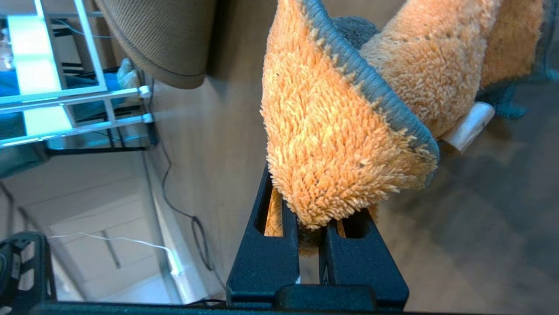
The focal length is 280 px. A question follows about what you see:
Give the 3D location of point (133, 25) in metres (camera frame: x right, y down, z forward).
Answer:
(-0.170, -0.156, 0.325)

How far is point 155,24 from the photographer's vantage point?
0.32 m

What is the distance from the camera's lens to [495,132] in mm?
153

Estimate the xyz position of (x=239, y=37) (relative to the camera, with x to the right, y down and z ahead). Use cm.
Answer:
(-5.7, -17.3, 39.8)

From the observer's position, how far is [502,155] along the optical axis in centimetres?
15.4

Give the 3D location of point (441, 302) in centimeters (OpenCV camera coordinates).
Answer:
(13.0, 11.4, 22.6)

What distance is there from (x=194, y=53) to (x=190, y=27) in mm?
44

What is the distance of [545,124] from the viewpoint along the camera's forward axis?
0.442ft

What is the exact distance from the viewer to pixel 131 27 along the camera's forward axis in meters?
0.33

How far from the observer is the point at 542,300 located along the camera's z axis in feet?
0.53

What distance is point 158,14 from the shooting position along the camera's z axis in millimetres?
313

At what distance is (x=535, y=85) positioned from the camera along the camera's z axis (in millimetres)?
133

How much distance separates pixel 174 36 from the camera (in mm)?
343
